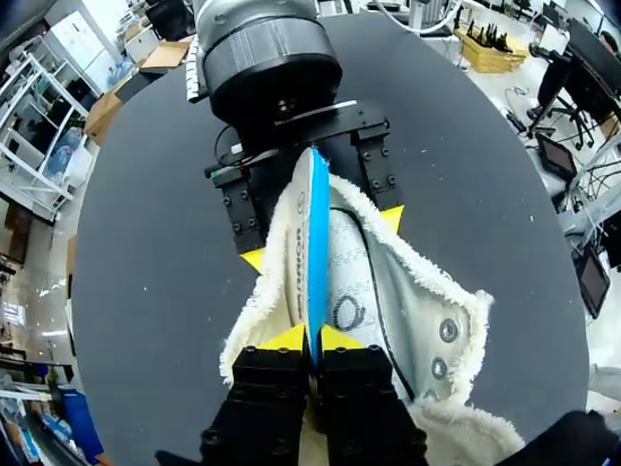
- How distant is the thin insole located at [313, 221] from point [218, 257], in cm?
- 11.8 cm
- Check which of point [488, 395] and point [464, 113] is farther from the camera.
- point [464, 113]
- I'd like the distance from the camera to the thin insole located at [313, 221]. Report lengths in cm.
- 12.3 cm
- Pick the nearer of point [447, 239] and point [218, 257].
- point [447, 239]
